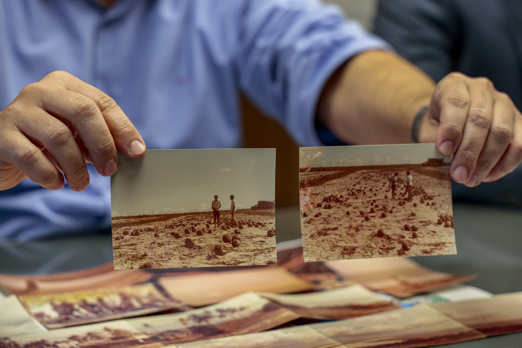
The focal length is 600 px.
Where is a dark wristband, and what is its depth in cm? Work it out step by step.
Pixel: (417, 124)
Edge pixels: (412, 142), (424, 106)
Apparent size = √((424 - 412)² + (142 - 106)²) = 38 px
Actual size ≈ 3.2 cm
Distance = focal length · actual size / apparent size = 600 · 3.2 / 38 = 50.5 cm
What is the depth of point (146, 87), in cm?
65.4
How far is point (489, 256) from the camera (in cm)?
55.8
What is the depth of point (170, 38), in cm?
67.0
